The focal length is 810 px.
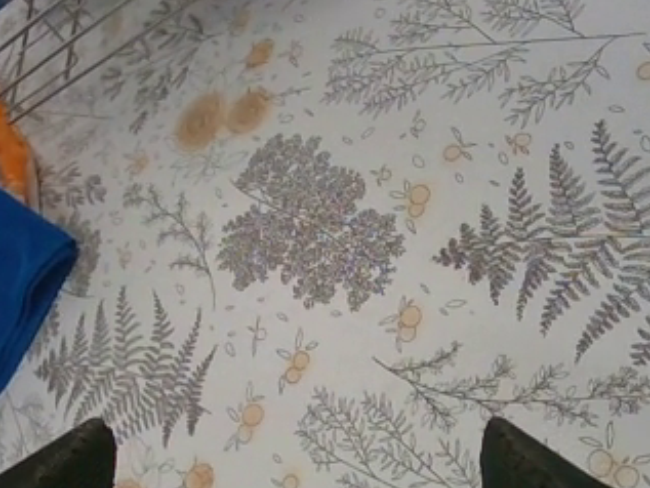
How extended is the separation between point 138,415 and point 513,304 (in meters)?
0.219

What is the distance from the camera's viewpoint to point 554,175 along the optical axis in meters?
0.343

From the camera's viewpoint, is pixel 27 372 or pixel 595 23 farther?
pixel 27 372

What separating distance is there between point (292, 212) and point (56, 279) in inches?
7.44

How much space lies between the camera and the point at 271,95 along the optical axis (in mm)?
470

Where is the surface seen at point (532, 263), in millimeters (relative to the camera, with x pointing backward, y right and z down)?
(-333, 84, 8)

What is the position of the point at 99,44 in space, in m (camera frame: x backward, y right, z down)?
(-0.610, -0.167, -0.147)

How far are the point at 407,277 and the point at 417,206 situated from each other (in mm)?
35

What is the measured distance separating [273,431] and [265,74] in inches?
8.45

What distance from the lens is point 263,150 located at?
17.98 inches

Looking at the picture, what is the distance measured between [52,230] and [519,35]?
1.010 feet

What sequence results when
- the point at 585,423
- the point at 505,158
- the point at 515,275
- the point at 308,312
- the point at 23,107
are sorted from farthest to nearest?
the point at 23,107 → the point at 308,312 → the point at 505,158 → the point at 515,275 → the point at 585,423

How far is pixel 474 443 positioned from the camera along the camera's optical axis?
1.036 ft

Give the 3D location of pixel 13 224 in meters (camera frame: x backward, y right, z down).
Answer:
(-0.512, -0.199, -0.012)

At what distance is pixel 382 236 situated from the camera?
1.260 feet

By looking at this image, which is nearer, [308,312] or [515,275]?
[515,275]

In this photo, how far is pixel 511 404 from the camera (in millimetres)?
313

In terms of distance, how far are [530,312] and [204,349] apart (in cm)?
18.0

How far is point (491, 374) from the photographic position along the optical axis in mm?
324

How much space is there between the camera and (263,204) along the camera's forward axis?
441mm

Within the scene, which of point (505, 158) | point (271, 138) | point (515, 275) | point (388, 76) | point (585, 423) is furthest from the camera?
point (271, 138)

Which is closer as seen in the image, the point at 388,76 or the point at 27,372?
the point at 388,76

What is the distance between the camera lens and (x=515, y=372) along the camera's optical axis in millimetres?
318
